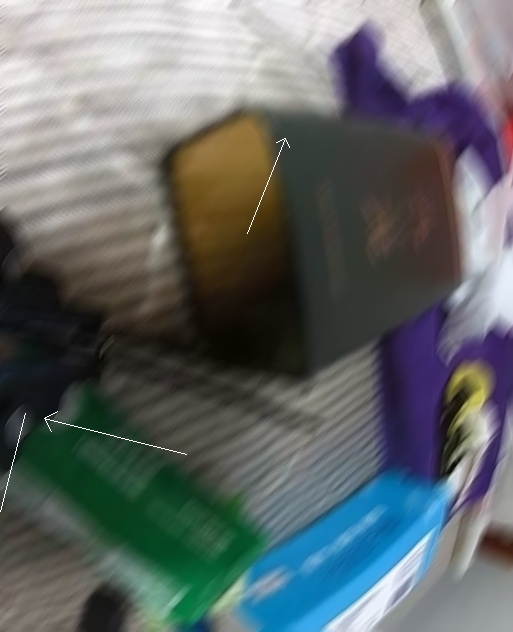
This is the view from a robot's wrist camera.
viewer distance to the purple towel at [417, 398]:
22.0 centimeters
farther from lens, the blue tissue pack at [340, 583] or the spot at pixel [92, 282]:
the blue tissue pack at [340, 583]
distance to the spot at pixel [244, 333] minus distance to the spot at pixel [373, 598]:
-5.0 centimeters
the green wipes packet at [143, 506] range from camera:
12.6 centimeters
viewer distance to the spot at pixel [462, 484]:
28.1 centimeters
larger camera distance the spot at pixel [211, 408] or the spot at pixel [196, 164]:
the spot at pixel [211, 408]
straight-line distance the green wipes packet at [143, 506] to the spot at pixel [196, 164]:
12.1 centimeters
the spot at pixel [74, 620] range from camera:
13.0 centimeters
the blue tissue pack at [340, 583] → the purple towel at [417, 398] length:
11.5 centimeters
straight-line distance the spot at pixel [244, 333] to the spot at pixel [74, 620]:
16.2 centimeters
